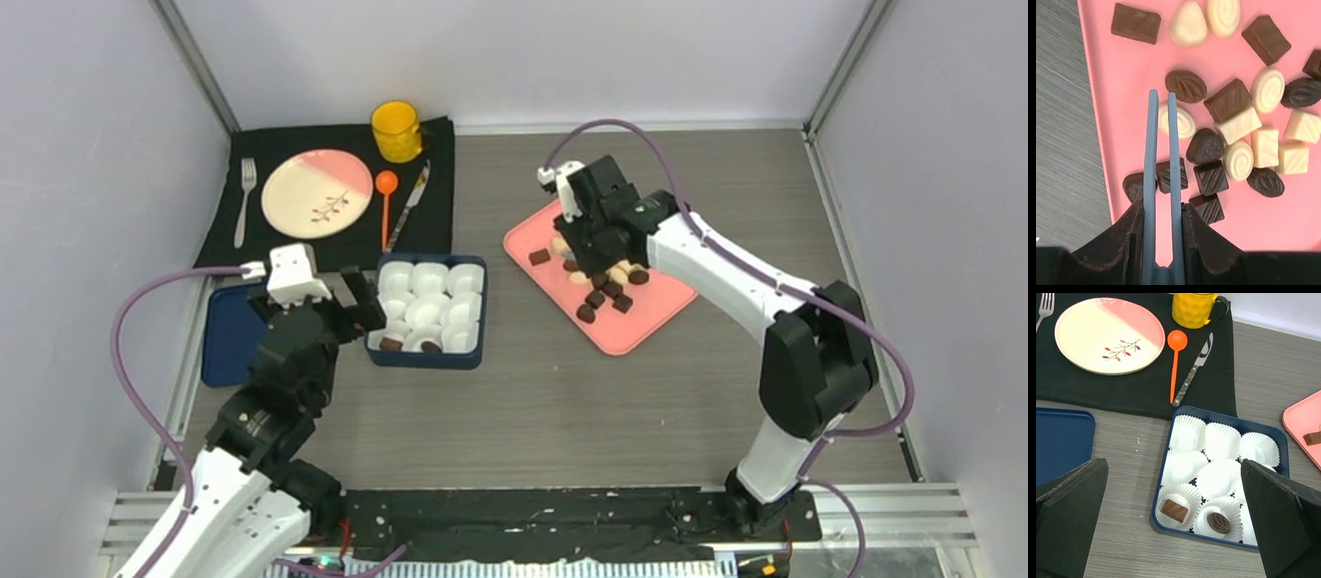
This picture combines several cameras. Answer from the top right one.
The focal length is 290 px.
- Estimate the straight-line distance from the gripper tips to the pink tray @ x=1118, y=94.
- 0.123 metres
